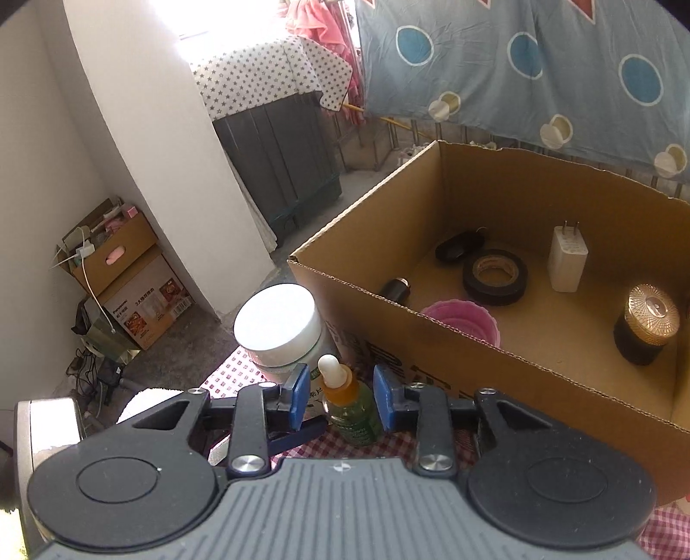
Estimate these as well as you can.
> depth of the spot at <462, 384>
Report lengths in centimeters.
16.2 cm
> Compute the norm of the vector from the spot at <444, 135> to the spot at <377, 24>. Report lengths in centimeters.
66.7 cm
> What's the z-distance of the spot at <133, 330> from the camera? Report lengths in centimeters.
92.4 cm
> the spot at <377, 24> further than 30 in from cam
Yes
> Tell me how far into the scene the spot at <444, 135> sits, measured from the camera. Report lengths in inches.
56.5 in
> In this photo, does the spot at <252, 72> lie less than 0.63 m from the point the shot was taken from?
No
